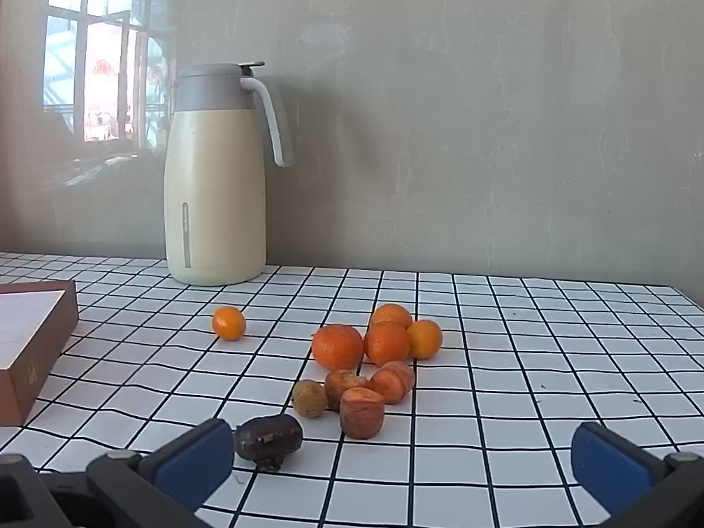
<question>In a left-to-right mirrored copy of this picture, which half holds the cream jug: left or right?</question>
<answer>right</answer>
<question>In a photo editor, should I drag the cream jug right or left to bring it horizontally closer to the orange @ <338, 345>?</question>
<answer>right</answer>
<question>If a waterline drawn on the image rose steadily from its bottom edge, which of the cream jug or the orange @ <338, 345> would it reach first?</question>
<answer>the orange</answer>
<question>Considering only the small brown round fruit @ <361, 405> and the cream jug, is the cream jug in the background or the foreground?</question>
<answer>the background</answer>
